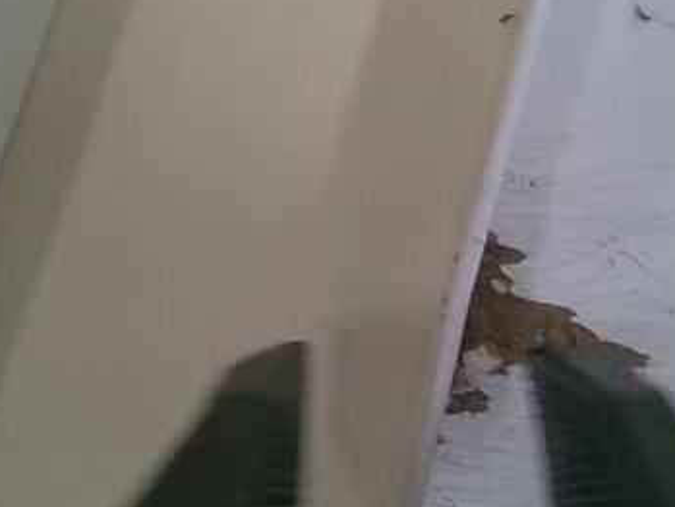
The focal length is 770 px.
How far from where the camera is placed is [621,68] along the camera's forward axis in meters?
0.126

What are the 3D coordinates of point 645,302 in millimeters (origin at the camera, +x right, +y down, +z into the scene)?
(49, 8, 121)

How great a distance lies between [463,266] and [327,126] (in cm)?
3.2

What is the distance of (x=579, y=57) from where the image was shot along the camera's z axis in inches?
4.99

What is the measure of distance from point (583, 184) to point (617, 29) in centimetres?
2.7

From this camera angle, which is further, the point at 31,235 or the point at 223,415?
the point at 31,235

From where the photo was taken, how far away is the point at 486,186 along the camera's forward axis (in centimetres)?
11.3

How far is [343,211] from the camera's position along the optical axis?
120mm

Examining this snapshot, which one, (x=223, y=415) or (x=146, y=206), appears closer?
(x=223, y=415)

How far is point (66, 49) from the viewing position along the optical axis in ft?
0.408

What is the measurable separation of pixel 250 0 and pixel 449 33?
33mm

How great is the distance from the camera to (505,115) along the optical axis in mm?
115

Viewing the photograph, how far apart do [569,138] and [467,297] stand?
35 mm

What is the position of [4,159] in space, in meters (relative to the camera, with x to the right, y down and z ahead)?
(-0.050, -0.014, 0.117)

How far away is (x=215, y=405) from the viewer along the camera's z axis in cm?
8.2

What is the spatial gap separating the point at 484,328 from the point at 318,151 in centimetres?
3.8

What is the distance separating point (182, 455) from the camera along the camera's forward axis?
0.074m

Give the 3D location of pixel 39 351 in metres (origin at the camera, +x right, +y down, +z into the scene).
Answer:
(-0.048, 0.016, 0.124)

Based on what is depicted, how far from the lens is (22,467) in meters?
0.119

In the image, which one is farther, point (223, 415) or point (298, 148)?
point (298, 148)
